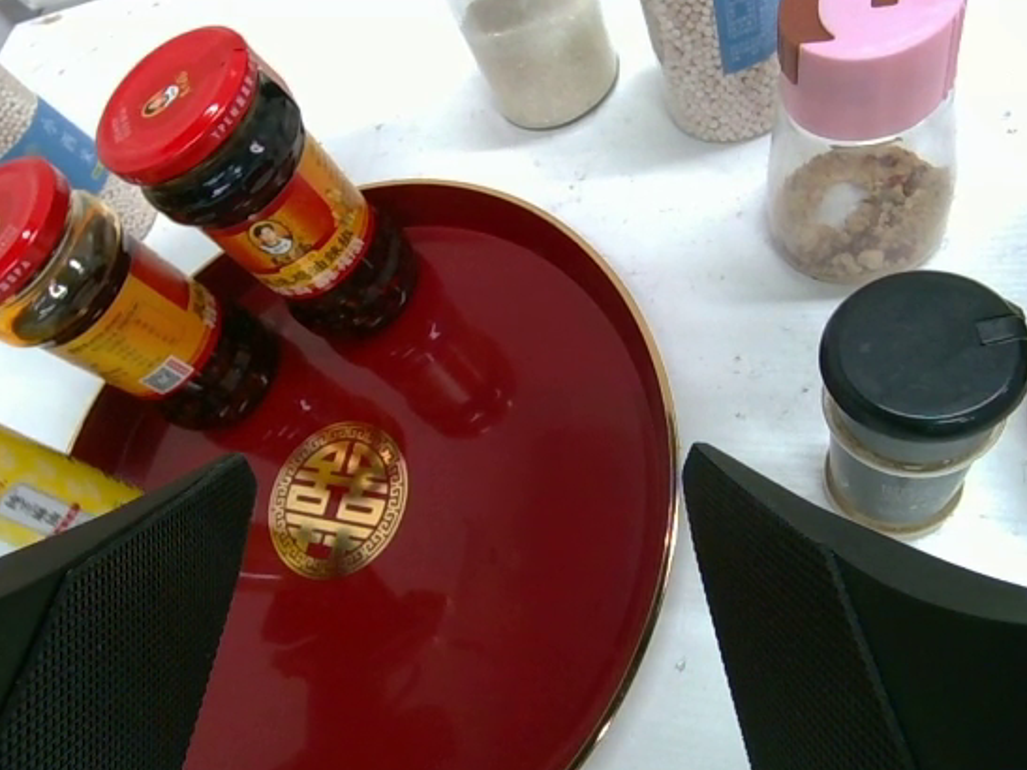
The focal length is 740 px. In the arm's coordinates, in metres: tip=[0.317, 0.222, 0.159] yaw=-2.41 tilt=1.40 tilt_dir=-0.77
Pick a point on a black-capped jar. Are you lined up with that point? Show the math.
Black-capped jar: pixel (922, 400)
Where the gripper would land if it went straight down: (629, 596)
Offset right in the picture: about 0.089 m
Offset up in the picture: about 0.013 m
Picture right, in the arm's axes = (cos(yaw), sin(yaw)) = (cos(-2.41), sin(-2.41)) = (-0.744, -0.668)
Picture up, in the arm's axes = (-sin(yaw), cos(yaw)) = (0.668, -0.744)
Move = offset right * picture right + offset up * picture up = 0.089 * (-0.744, -0.668) + 0.013 * (0.668, -0.744) = (-0.058, -0.069) m
New position = tip + move = (0.317, 0.222) + (-0.058, -0.069) = (0.259, 0.153) m
Distance to move = sqrt((-0.058)^2 + (-0.069)^2) = 0.090 m
Lined up (within 0.02 m)? 0.090 >= 0.02, so no
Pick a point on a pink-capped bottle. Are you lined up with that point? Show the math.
Pink-capped bottle: pixel (870, 100)
Where the gripper would land if it went straight down: (629, 596)
Offset right in the picture: about 0.102 m
Offset up in the picture: about 0.107 m
Picture right, in the arm's axes = (cos(yaw), sin(yaw)) = (cos(-2.41), sin(-2.41)) = (-0.744, -0.668)
Picture up, in the arm's axes = (-sin(yaw), cos(yaw)) = (0.668, -0.744)
Move = offset right * picture right + offset up * picture up = 0.102 * (-0.744, -0.668) + 0.107 * (0.668, -0.744) = (-0.004, -0.148) m
New position = tip + move = (0.317, 0.222) + (-0.004, -0.148) = (0.313, 0.074) m
Distance to move = sqrt((-0.004)^2 + (-0.148)^2) = 0.148 m
Lined up (within 0.02 m)? 0.148 >= 0.02, so no
